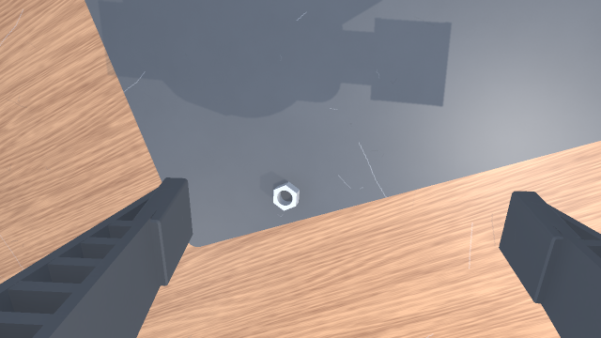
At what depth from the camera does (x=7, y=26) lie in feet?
1.06

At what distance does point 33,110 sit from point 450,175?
0.31 metres

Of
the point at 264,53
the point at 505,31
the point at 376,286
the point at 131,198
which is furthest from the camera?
the point at 131,198

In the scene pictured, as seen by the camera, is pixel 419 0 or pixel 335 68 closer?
pixel 419 0

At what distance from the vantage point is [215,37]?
0.29 metres

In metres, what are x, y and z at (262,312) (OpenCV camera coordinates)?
(-0.029, 0.110, 0.335)

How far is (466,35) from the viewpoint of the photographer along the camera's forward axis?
0.25 m

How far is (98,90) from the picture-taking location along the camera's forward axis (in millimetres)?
319

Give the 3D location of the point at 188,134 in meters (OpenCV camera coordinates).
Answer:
(-0.080, -0.024, 0.310)

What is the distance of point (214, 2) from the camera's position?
0.28 m

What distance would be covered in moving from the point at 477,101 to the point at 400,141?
0.165 feet

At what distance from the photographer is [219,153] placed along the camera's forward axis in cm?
30.8

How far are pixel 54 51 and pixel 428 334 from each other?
33.8cm

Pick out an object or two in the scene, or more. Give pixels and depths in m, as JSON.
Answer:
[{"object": "nut", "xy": [281, 201], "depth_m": 0.301}]

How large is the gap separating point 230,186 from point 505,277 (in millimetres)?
195

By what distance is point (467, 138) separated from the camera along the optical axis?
0.27 meters

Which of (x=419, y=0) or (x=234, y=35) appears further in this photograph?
(x=234, y=35)

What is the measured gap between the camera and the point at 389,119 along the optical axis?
0.27m
